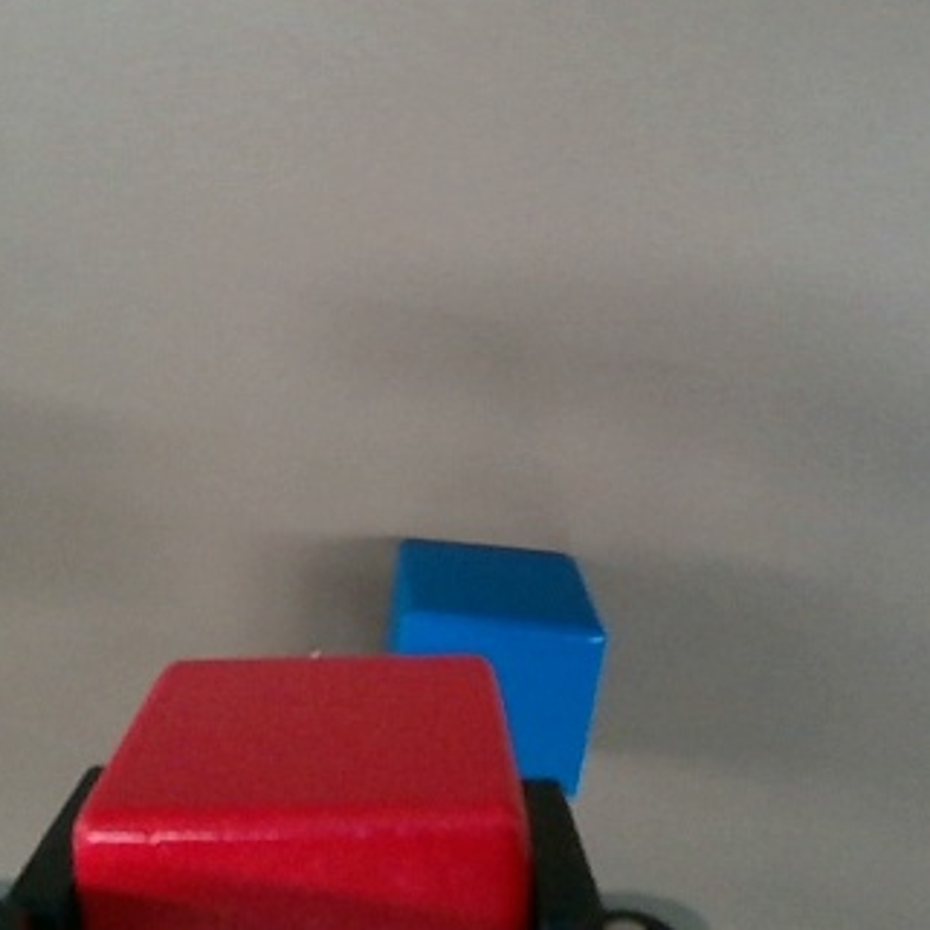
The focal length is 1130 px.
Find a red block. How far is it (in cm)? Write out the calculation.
Position in the image: (305, 827)
Edges: (79, 887), (528, 887)
Size in pixels = 528 − 79 = 449 px
Actual size ≈ 5.0 cm
Depth = focal length × actual size ÷ size in pixels = 1130 × 5.0 ÷ 449 = 12.6 cm
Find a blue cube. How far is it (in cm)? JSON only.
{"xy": [511, 609], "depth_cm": 27.4}
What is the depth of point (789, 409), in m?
0.303
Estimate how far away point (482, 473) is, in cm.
30.8
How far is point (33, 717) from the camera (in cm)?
32.9
